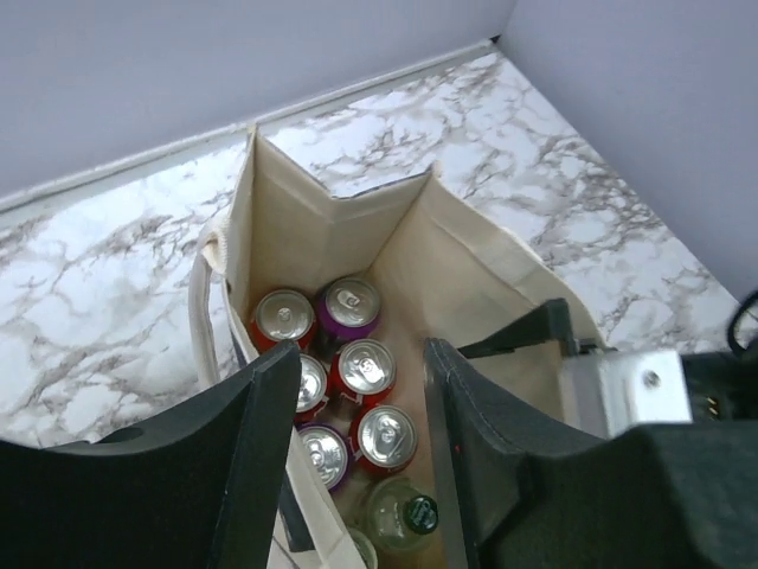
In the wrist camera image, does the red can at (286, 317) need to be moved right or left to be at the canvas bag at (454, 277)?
right
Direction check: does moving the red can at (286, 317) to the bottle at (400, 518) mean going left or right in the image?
right
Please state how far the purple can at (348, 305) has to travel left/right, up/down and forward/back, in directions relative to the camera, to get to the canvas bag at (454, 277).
right: 87 mm, then up: 24 mm, then back: 121 mm
